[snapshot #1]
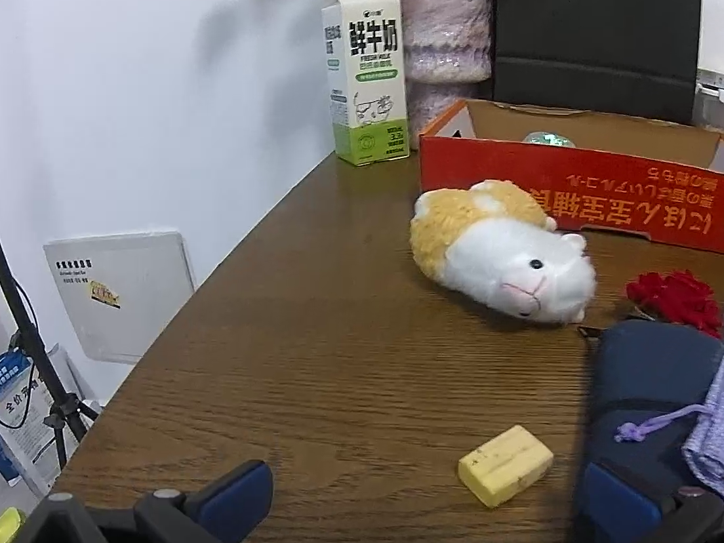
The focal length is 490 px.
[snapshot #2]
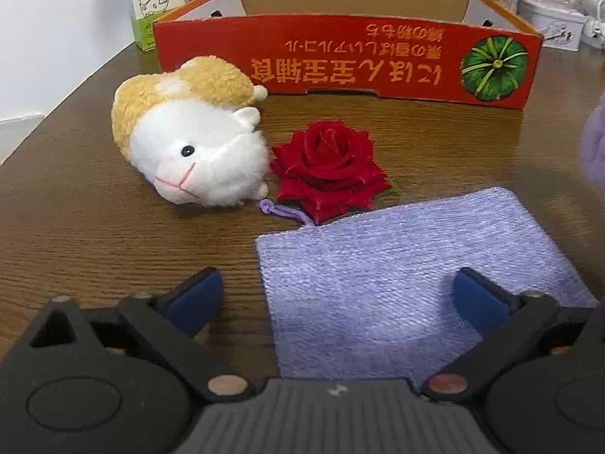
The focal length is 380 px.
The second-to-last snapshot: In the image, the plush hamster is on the right.
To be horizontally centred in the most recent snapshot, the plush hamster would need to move right.
